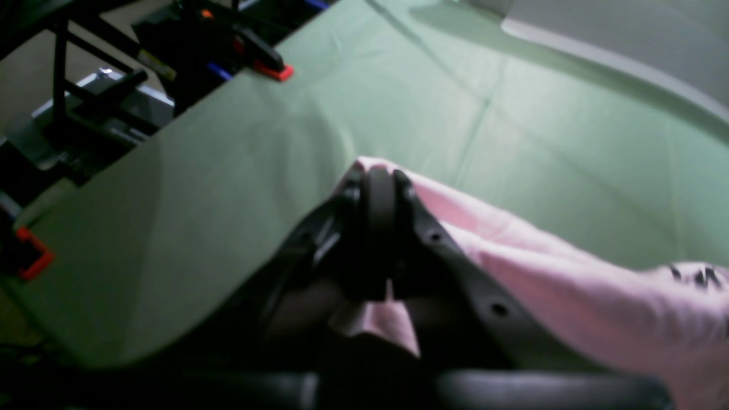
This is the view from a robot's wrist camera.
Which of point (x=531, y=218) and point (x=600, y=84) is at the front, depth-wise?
point (x=531, y=218)
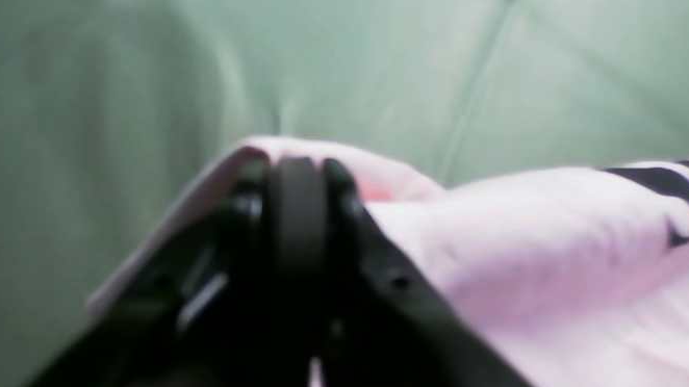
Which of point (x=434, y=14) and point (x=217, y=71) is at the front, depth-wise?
point (x=217, y=71)
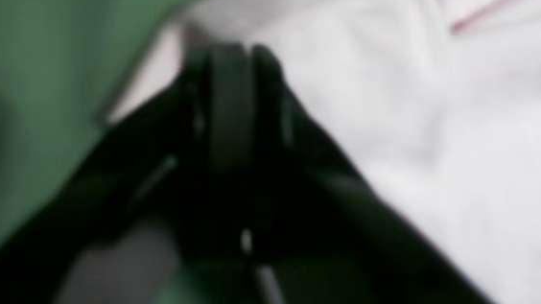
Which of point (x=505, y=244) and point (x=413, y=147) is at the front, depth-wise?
point (x=413, y=147)
